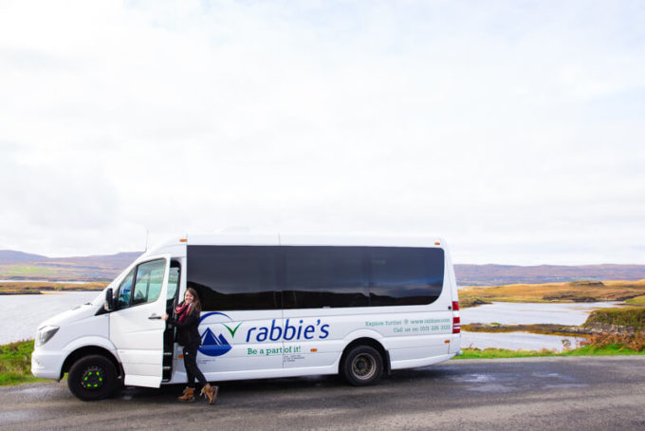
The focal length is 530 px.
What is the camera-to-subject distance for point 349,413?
8266mm

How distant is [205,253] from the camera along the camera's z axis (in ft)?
32.4

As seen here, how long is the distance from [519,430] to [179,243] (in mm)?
6365

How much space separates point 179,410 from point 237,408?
92cm

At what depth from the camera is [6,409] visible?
861 cm

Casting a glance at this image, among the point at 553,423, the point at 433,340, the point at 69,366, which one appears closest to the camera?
the point at 553,423

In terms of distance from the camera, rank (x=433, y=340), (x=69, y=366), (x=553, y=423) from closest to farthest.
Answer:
(x=553, y=423)
(x=69, y=366)
(x=433, y=340)

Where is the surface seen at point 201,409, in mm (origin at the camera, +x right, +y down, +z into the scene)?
(-1954, 3133, 8586)

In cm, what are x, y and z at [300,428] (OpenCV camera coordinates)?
(-31, 294, 734)

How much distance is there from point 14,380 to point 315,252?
7067mm

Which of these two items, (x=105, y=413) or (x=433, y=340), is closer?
(x=105, y=413)

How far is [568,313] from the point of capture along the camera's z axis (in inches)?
3036

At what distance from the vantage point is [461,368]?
1288 centimetres

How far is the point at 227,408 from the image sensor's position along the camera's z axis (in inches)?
342

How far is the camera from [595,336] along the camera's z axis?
18375 millimetres

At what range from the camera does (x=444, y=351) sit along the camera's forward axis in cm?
1112

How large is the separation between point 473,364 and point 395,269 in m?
4.55

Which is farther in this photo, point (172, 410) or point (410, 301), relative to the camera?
point (410, 301)

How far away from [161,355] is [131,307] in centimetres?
105

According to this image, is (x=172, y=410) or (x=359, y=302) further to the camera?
(x=359, y=302)

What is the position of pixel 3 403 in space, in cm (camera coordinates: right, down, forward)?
(-543, 320, 905)

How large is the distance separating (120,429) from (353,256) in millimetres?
5349

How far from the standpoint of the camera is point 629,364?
539 inches
